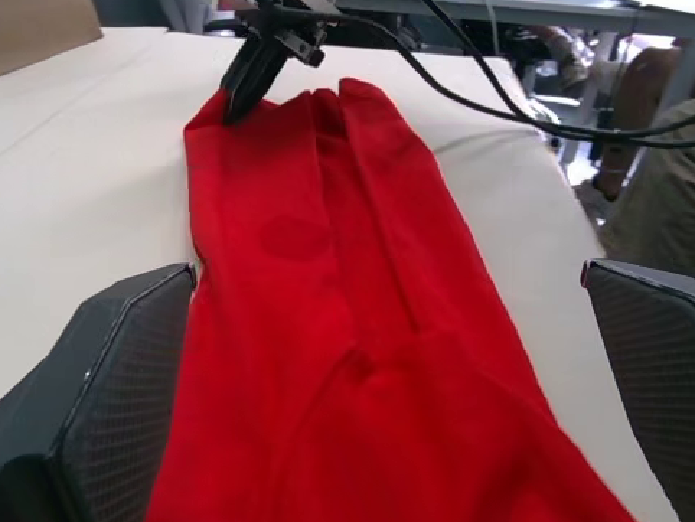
- Which is further into the scene, pixel x=328, y=427 or pixel x=336, y=166?
= pixel x=336, y=166
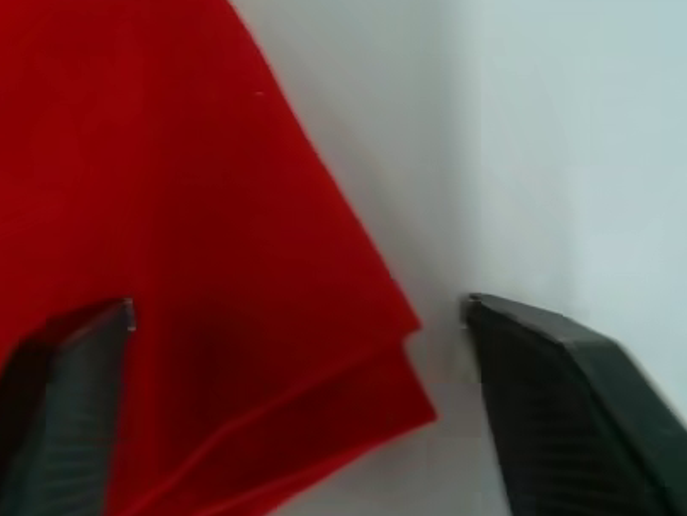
- Which is further into the scene, pixel x=624, y=382 or pixel x=368, y=86?
= pixel x=368, y=86
